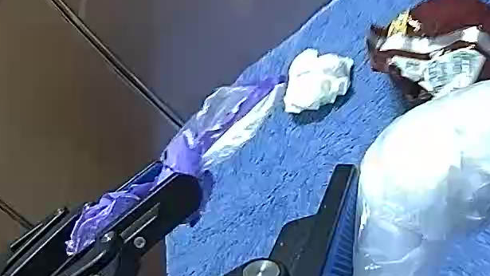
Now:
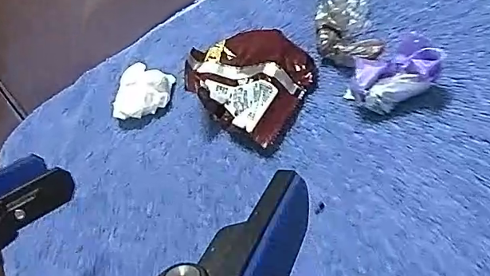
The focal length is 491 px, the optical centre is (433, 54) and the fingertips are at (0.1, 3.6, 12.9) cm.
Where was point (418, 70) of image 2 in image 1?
out of view
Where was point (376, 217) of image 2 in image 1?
out of view
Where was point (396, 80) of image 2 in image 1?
out of view
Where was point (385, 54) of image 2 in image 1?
out of view
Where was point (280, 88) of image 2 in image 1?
[485, 54]
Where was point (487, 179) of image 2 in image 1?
out of view
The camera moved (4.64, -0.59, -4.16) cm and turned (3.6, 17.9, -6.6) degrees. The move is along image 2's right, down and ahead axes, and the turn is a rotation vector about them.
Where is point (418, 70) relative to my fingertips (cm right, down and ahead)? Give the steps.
In image 1: out of view, so can't triangulate
Estimated depth ≈ 32.6 cm
Right of the camera = (x - centre x) * depth / focal length = (418 - 433) * 32.6 / 491 = -1.0 cm
Down from the camera = (y - centre y) * depth / focal length = (70 - 54) * 32.6 / 491 = 1.1 cm
Offset = (right, down, depth) - fingertips = (-1.0, 1.1, 32.6) - (0.1, 3.6, 12.9) = (-1.1, -2.5, 19.7) cm
Is that point where the fingertips would close? no
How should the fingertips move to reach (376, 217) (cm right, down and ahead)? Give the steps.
In image 1: out of view, so can't triangulate
Estimated depth ≈ 27.7 cm
Right of the camera ≈ -3.3 cm
Down from the camera ≈ 9.6 cm
Offset = (right, down, depth) - fingertips = (-3.3, 9.6, 27.7) - (0.1, 3.6, 12.9) = (-3.4, 6.0, 14.8) cm
Is that point where the fingertips would close? no
